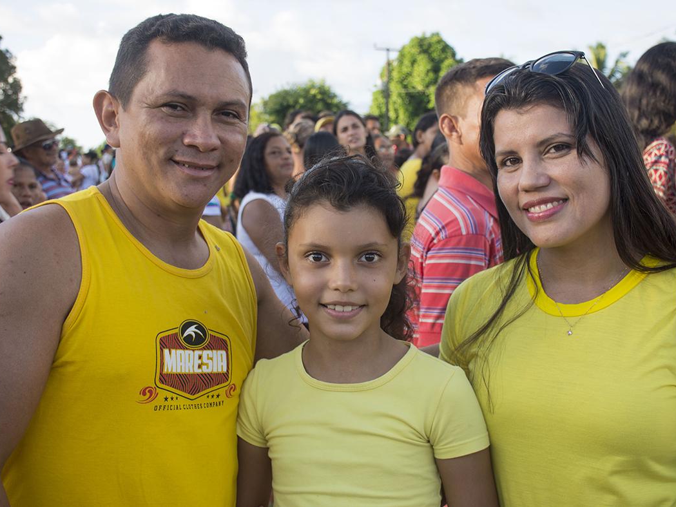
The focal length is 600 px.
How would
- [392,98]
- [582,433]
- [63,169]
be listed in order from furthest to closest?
[392,98] → [63,169] → [582,433]

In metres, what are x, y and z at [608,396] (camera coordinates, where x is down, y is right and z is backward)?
(0.42, 0.80, -1.76)

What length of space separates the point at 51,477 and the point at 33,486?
2.3 inches

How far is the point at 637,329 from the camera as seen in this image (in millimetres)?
1802

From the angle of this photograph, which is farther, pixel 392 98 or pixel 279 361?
pixel 392 98

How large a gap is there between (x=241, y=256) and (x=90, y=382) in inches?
33.0

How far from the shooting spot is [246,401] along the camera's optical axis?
7.09ft

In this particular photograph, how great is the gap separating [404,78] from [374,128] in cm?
4568

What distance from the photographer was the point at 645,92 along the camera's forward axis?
4.17m

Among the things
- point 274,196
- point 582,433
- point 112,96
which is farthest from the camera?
point 274,196

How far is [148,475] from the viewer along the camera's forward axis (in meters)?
1.85

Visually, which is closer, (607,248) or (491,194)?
(607,248)

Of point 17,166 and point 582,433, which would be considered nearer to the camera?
point 582,433

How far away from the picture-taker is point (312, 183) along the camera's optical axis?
227cm

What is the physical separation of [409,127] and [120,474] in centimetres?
5083

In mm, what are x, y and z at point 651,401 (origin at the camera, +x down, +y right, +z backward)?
(426, 903, -1710)

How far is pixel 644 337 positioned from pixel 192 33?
172 cm

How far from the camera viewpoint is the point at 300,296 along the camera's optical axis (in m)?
2.17

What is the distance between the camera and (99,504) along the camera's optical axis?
1.81m

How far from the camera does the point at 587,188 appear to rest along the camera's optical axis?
1.91 metres

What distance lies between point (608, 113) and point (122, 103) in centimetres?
162

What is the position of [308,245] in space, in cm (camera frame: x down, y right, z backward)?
(-3, -11, -216)

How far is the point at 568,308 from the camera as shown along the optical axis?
196cm
